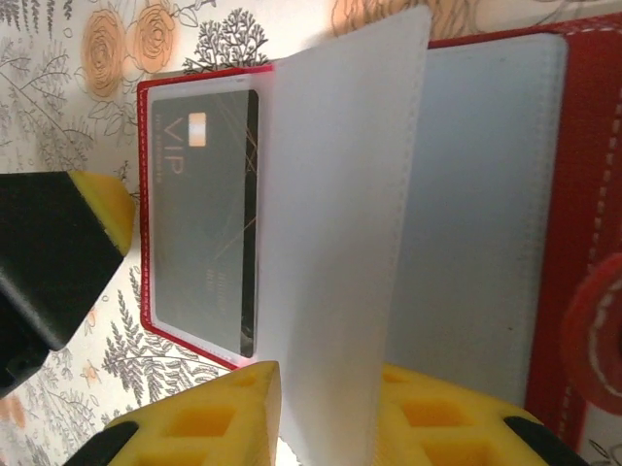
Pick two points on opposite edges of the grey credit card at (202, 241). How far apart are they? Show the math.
Physical size ≈ 8.5 cm
Edges: (201, 338), (204, 96)
Size in pixels = √((204 - 201)² + (338 - 96)²) = 242 px
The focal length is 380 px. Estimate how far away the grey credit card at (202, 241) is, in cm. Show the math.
Depth = focal length · physical size / size in pixels = 380 · 8.5 / 242 = 13.3 cm
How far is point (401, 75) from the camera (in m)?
0.079
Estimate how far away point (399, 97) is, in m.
0.080
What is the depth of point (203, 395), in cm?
7.3
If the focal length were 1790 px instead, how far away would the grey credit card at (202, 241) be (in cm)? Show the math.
Depth = focal length · physical size / size in pixels = 1790 · 8.5 / 242 = 62.9 cm
